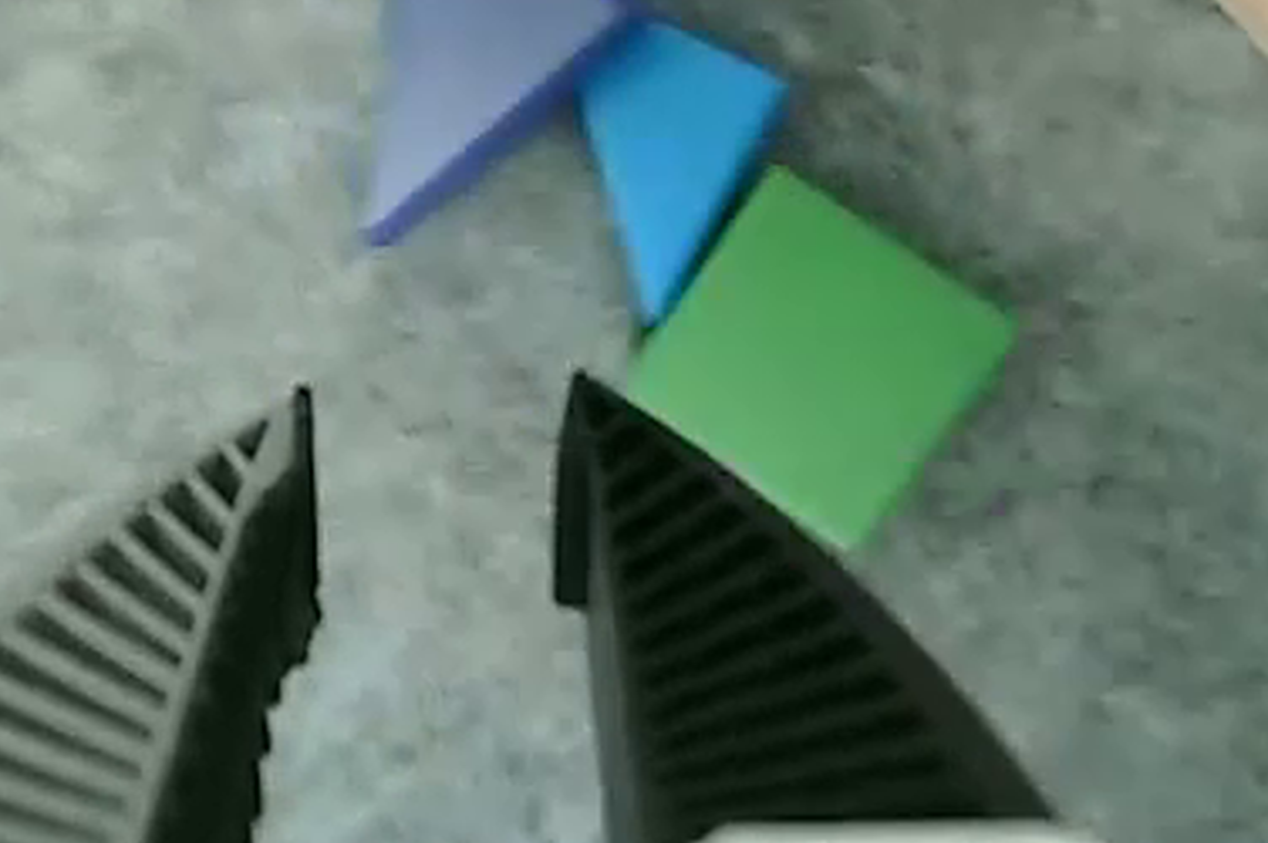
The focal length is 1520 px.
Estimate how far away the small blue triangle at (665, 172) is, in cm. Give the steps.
Physical span ≈ 2.3 cm
Edges: (580, 116), (727, 212)
Apparent span = sqrt((727 - 580)^2 + (212 - 116)^2) = 176 px
Distance = focal length * physical span / apparent span = 1520 * 2.3 / 176 = 19.9 cm
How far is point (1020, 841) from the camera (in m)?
0.076
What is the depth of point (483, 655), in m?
0.206
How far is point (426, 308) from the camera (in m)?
0.209
